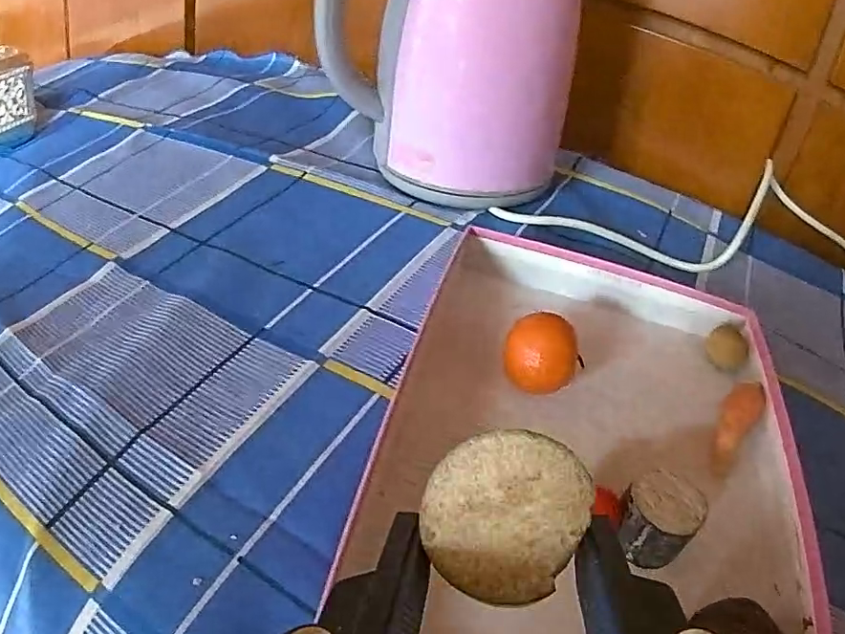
The pink-rimmed shallow tray at (x=800, y=526) is how far from the pink kettle at (x=476, y=44), in cm? Use a full sentence. Answer: Measured in 3D, the distance from the pink kettle to the pink-rimmed shallow tray is 33.7 centimetres.
Is the round tan rough-skinned fruit more than 2 centimetres in width? (yes/no) Answer: yes
Where along the depth axis is the pink kettle, counting from the camera, in cm? Use a full sentence. Answer: In camera coordinates, the pink kettle has a depth of 33.9 centimetres.
I'm trying to figure out if the round tan rough-skinned fruit or the blue plaid bench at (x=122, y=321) is closer to the camera. Which? Use a full sentence. Answer: Checking the round tan rough-skinned fruit against the blue plaid bench, the one with less depth is the round tan rough-skinned fruit.
Can you estimate how far the blue plaid bench is from the round tan rough-skinned fruit at (x=509, y=517), in cm? Use a full sentence. Answer: Measured in 3D, the distance from the round tan rough-skinned fruit to the blue plaid bench is 27.9 centimetres.
